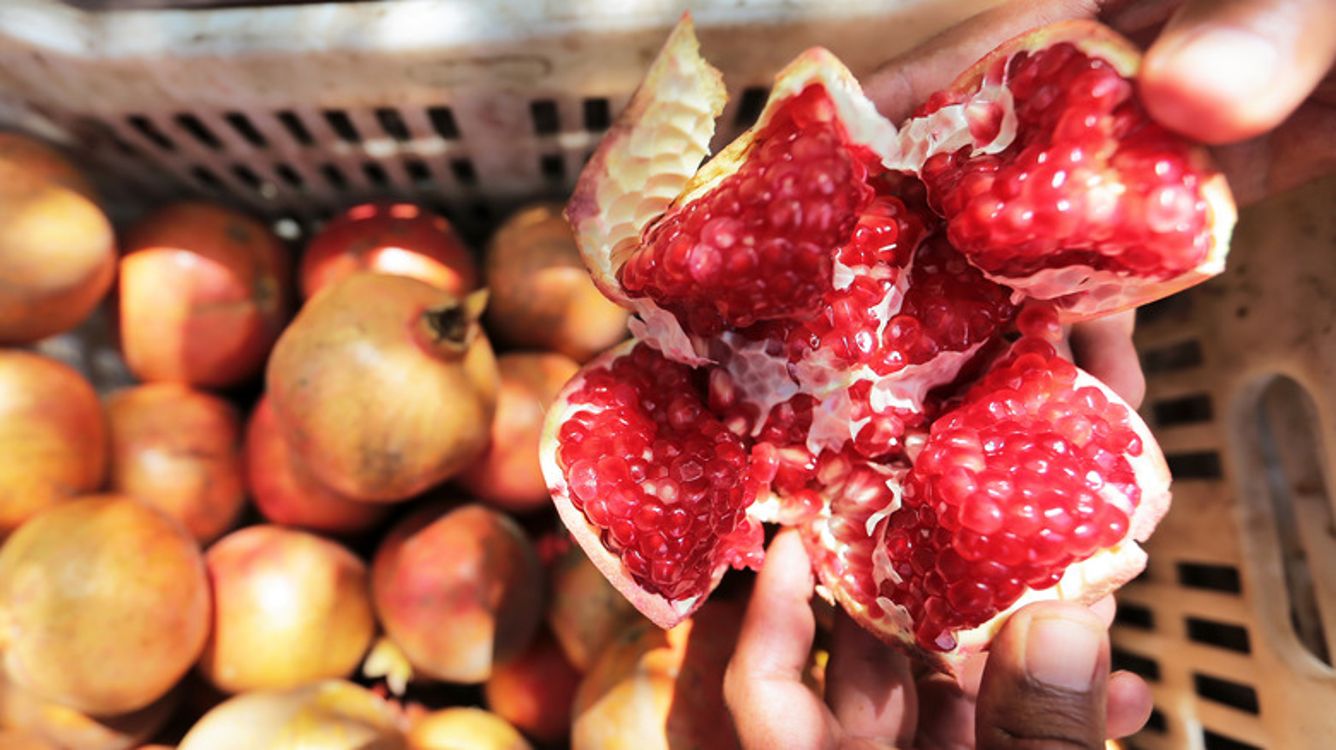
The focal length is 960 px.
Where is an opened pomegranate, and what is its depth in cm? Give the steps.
Location: (877, 338)
Edge pixels: (554, 492), (1216, 173)
Apparent size = √((1216 - 554)² + (492 - 173)²) = 735 px
True size ≈ 13.7 cm
Depth = focal length × true size / apparent size = 960 × 13.7 / 735 = 17.9 cm
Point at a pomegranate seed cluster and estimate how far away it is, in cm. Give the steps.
Location: (1011, 495)
Edge pixels: (912, 615), (1093, 386)
Apparent size = √((1093 - 912)² + (615 - 386)²) = 292 px
True size ≈ 5.2 cm
Depth = focal length × true size / apparent size = 960 × 5.2 / 292 = 17.1 cm
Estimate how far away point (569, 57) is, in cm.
23.1
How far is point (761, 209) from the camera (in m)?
0.16
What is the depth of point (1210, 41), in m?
0.14
